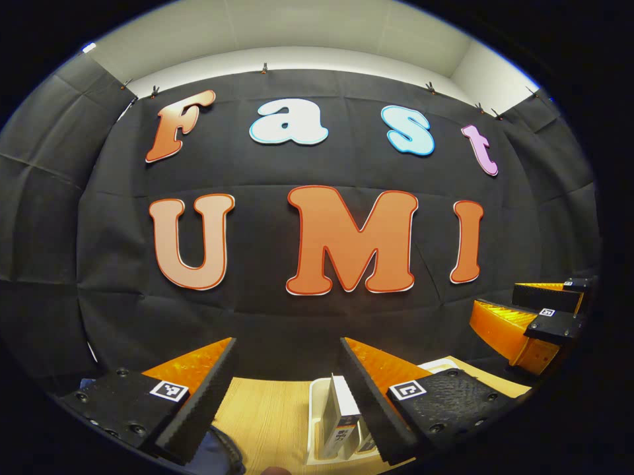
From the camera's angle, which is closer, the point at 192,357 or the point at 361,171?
the point at 192,357

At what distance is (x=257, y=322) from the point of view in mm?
557

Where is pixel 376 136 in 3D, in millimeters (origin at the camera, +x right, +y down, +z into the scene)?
(200, -362, 590)

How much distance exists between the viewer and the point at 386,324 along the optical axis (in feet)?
1.87

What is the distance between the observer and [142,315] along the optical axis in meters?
0.51

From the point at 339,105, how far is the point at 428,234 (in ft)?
1.80

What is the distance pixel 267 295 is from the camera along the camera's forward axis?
555mm

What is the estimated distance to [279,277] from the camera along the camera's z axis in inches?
21.86

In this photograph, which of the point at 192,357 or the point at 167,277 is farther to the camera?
the point at 167,277

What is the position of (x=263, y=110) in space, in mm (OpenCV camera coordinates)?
(-158, -478, 564)

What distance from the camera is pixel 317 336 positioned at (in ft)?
1.89

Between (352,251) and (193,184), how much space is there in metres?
0.51

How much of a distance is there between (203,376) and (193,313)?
0.61 metres

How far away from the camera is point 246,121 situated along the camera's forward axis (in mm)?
558

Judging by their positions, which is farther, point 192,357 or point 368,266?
point 368,266

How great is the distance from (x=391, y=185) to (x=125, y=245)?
88.1 cm

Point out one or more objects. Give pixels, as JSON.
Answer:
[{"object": "schoolbag", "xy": [213, 456]}, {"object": "wooden tabletop", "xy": [267, 423]}, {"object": "upright book", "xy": [343, 415]}, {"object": "white bookshelf", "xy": [316, 415]}]

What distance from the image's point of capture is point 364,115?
593 mm
